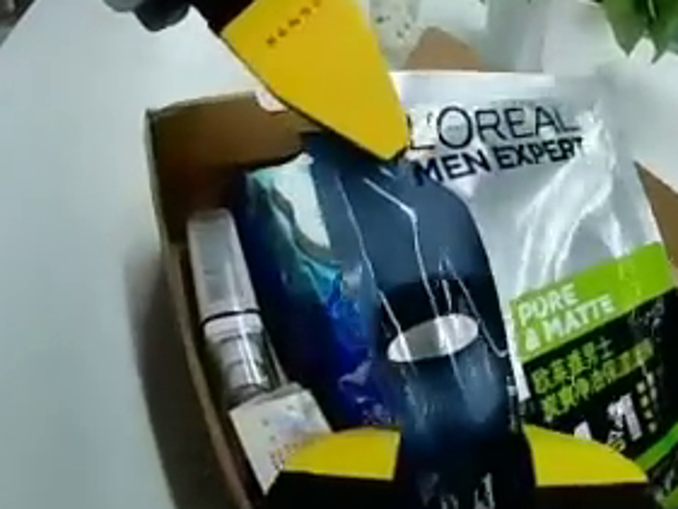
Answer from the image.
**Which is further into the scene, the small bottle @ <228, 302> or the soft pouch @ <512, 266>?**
The small bottle, by depth.

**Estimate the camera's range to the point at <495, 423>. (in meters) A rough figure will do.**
About 0.11 m.

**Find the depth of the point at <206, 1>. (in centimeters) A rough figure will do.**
It's about 9 cm away.

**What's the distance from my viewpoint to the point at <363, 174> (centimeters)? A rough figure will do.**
11 cm or so.

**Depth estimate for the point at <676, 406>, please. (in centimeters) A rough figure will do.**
13 cm from the camera.

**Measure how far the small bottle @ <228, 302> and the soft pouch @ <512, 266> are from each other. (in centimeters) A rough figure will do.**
~15 cm

